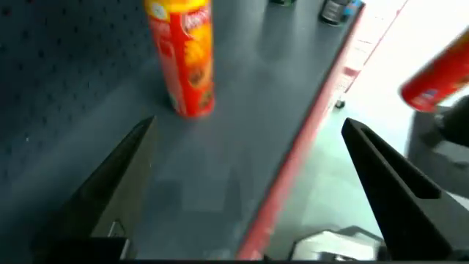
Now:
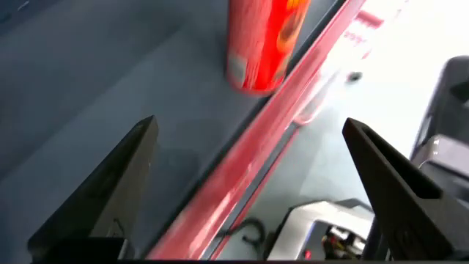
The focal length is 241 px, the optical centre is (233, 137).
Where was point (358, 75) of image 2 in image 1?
[343, 103]
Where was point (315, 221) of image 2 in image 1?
[320, 253]
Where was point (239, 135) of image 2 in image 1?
[256, 216]
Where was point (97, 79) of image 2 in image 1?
hidden
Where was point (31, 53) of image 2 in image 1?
[78, 155]
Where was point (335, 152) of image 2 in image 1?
[331, 179]
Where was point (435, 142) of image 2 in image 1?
hidden
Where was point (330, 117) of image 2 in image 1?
[322, 145]
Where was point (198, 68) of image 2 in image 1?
[216, 158]
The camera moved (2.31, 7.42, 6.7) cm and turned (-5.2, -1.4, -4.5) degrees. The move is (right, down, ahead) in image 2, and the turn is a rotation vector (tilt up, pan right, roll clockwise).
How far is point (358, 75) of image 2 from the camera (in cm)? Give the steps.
Same point in image 1: (343, 103)
Lens distortion: small
Without the rotation = (343, 103) rotated by (5.2, 1.4, 4.5) degrees = (355, 89)
Parallax in y = 89 - 75 = 14 px
Pixels from centre = 89 - 137 = -48 px
Depth = (focal length × move down - pixels from centre × move ahead) / parallax = (241 × 7.42 - (-48) × 6.7) / 14 = (1788.22 - (-321.6)) / 14 = 2109.82 / 14 = 150.7 cm
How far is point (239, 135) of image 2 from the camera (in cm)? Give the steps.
Same point in image 1: (256, 216)
Lens distortion: small
Without the rotation = (256, 216) rotated by (5.2, 1.4, 4.5) degrees = (256, 194)
Parallax in y = 194 - 135 = 59 px
Pixels from centre = 194 - 137 = 57 px
Depth = (focal length × move down - pixels from centre × move ahead) / parallax = (241 × 7.42 - 57 × 6.7) / 59 = (1788.22 - 381.9) / 59 = 1406.32 / 59 = 23.8 cm
